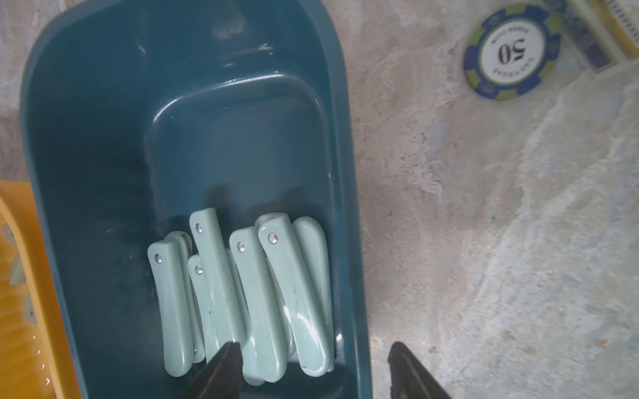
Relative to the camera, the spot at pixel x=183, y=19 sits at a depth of 4.9 inches.
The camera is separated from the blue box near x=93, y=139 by 6.0 inches.
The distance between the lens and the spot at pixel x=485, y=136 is 5.4 inches.
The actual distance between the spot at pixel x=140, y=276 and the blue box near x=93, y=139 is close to 3.6 inches.
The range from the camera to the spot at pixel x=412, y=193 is 5.8 inches.
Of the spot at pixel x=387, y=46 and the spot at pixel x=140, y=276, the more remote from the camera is the spot at pixel x=140, y=276.
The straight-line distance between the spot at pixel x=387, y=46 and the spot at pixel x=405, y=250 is 4.5 inches.
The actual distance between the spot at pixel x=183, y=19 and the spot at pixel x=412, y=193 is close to 6.0 inches.
